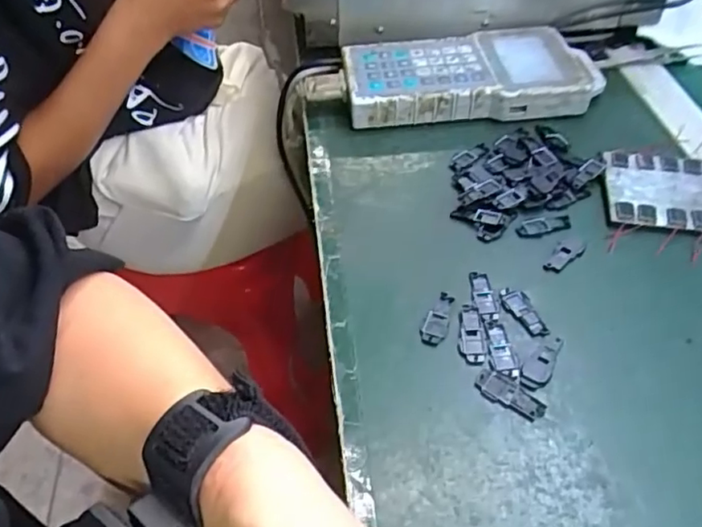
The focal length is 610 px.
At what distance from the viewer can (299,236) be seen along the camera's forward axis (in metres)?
0.78

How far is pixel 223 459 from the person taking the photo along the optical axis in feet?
0.68

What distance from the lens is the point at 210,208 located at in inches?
26.53

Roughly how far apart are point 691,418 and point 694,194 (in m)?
0.18

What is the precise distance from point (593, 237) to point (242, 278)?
1.635 ft

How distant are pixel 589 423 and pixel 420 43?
0.37m

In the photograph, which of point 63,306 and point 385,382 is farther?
point 385,382

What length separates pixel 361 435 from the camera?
1.114 feet

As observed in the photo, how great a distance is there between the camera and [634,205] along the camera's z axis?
44.4 centimetres

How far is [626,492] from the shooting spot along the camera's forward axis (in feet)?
1.03

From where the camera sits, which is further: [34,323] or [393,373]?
[393,373]

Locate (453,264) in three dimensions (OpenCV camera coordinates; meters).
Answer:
(0.069, 0.001, 0.416)

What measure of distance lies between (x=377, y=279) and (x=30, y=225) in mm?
212

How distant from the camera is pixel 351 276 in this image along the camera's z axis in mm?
418

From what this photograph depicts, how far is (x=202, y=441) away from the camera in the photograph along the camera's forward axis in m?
0.21

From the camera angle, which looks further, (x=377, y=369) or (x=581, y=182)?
(x=581, y=182)

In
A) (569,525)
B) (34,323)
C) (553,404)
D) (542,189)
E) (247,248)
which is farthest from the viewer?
(247,248)

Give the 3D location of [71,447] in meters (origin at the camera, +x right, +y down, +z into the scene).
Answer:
(-0.126, 0.083, 0.275)

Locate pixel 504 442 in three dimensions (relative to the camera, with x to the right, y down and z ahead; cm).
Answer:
(8.3, 9.7, 33.3)

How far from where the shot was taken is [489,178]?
0.46m

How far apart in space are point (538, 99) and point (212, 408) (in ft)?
1.31

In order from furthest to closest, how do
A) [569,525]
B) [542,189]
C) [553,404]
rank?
[542,189] > [553,404] > [569,525]

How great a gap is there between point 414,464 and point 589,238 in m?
0.21
